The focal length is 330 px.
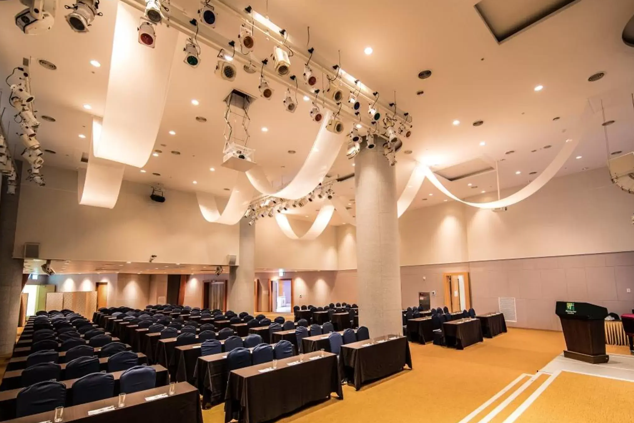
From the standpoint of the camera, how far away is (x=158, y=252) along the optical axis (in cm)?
1265

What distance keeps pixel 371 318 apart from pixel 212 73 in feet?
19.4

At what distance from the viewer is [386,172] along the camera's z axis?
8.19 m

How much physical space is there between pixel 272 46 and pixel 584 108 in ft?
22.2

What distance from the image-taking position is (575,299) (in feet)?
35.7

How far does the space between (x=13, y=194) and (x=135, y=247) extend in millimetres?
3578

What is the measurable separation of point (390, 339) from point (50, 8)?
22.4ft

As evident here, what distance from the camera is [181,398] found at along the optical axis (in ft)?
10.3

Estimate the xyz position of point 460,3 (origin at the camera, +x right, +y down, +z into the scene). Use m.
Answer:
(1.96, -2.74, 4.76)

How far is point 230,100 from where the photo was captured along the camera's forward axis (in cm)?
681

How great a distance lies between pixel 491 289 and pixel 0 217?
17.1 metres

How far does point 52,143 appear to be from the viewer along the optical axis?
9.34 metres

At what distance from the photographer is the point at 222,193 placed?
46.9 feet

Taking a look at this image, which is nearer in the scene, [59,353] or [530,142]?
[59,353]

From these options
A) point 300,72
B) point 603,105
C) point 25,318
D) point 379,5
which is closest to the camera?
point 379,5

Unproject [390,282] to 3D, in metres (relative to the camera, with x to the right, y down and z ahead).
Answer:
(1.76, 1.74, 7.58)

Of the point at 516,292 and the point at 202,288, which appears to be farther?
the point at 202,288

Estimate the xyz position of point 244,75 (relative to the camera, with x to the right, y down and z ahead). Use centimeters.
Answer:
(-125, -231, 615)

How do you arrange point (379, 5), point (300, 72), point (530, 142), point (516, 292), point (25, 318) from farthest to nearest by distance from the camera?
point (25, 318) → point (516, 292) → point (530, 142) → point (300, 72) → point (379, 5)

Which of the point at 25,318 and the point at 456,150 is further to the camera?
the point at 25,318

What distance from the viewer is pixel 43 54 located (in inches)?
227

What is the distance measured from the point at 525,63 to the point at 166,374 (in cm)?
756

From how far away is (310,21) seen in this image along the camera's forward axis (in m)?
5.04
